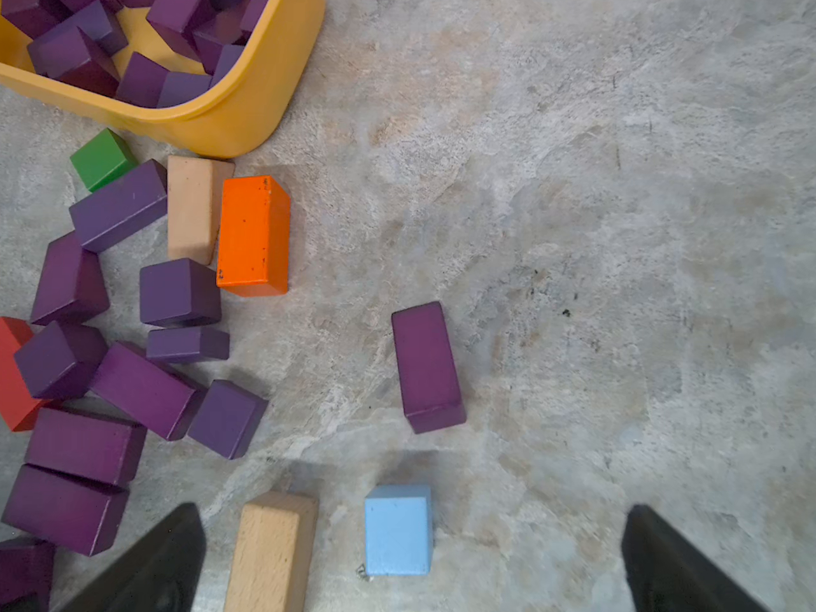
- Hey, is the hand aimed at the lone purple brick to within about 3 cm?
= No
